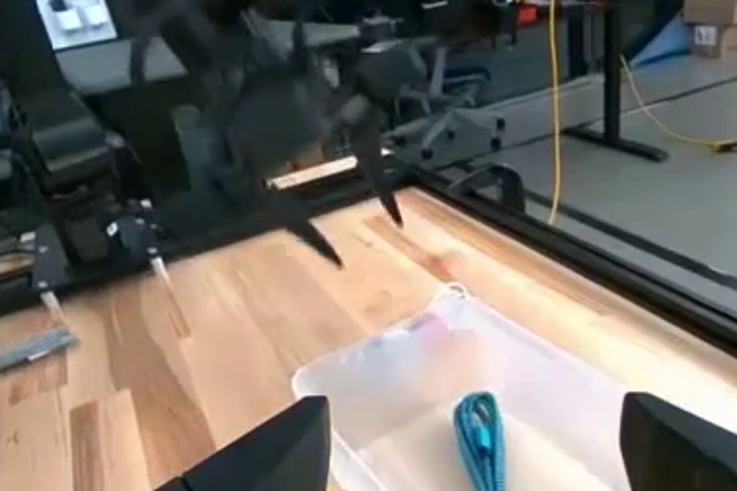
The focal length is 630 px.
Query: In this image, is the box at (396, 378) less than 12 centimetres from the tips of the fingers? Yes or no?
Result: no
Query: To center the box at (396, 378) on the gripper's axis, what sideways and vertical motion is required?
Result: left by 2.7 centimetres / down by 12.3 centimetres
